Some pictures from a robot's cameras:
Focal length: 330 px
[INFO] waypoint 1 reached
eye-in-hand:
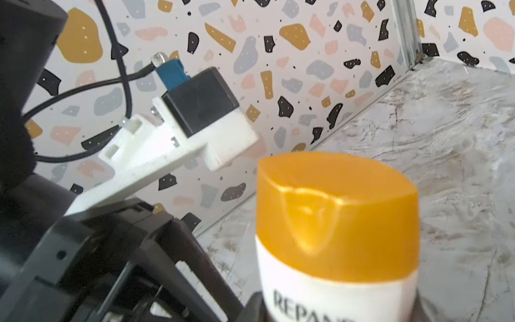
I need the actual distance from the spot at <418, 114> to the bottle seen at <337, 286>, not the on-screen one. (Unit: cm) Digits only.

52.6

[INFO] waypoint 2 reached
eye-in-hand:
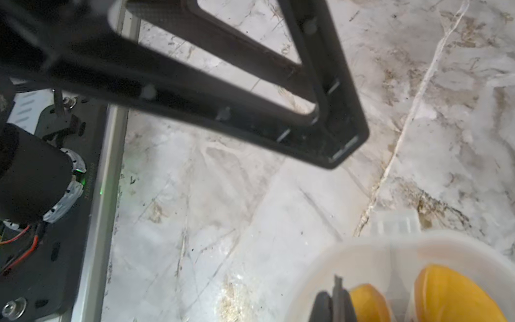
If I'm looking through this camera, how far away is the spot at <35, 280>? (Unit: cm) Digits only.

30.9

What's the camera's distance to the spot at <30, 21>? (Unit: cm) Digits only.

5.8

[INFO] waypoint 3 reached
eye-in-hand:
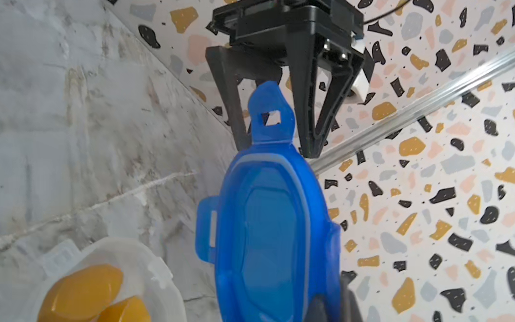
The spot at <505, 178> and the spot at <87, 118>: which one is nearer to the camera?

spot at <87, 118>

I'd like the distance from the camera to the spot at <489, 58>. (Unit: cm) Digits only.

69.9

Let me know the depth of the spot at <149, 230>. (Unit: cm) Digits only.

42.4

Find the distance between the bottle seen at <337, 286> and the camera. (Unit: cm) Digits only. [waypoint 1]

6.6

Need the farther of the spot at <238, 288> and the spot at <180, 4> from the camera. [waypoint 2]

spot at <238, 288>

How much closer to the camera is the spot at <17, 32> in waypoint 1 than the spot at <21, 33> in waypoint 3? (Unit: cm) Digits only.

24.0

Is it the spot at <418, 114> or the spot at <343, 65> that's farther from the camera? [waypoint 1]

spot at <343, 65>

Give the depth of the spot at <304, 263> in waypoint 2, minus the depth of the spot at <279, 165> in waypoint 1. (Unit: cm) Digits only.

16.1

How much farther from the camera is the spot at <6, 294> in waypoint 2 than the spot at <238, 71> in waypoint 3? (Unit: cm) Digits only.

6.0

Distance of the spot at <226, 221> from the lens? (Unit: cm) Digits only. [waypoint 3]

15.9

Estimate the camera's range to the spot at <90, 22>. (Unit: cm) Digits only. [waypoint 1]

48.7

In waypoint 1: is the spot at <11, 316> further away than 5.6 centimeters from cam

yes

